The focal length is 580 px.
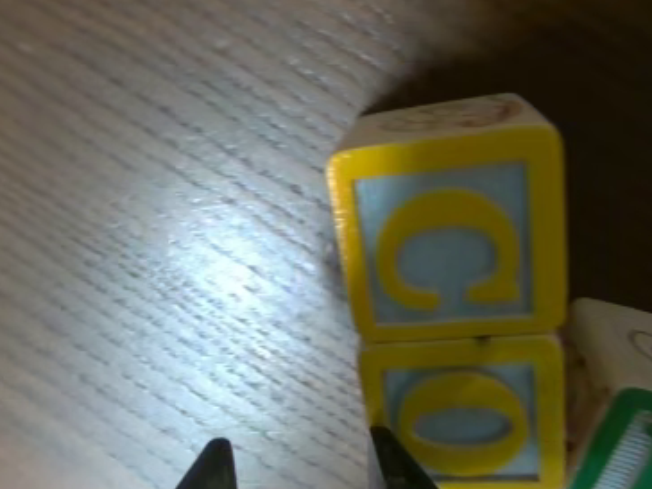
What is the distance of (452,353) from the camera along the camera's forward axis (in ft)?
0.284

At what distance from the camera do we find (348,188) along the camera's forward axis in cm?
8.1

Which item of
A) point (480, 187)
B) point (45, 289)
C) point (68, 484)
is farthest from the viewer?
point (68, 484)

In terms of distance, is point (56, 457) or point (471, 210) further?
point (56, 457)

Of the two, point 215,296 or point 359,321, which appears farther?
point 215,296

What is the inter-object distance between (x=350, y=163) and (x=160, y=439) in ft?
0.320

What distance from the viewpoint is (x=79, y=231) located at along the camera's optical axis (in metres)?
0.124

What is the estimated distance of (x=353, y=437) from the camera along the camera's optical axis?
0.435ft

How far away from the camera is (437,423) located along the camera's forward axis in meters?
0.091

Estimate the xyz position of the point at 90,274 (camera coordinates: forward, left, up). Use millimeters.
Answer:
(128, 53, -7)

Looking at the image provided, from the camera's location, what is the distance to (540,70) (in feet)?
0.330

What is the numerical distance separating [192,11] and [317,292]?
59 mm

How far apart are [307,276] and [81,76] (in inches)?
2.36

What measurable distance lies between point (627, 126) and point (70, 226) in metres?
0.110

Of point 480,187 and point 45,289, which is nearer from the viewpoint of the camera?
point 480,187

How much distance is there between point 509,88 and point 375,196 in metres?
0.038

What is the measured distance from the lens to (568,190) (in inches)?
4.20

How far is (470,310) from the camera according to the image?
0.275ft

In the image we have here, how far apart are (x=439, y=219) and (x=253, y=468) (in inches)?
3.57

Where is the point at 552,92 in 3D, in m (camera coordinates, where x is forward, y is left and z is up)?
(0.101, -0.038, 0.025)

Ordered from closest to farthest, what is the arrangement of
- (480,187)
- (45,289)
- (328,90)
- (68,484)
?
(480,187), (328,90), (45,289), (68,484)

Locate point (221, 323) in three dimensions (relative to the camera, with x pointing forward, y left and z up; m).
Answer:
(0.127, 0.023, -0.018)

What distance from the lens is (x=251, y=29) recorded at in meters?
0.105
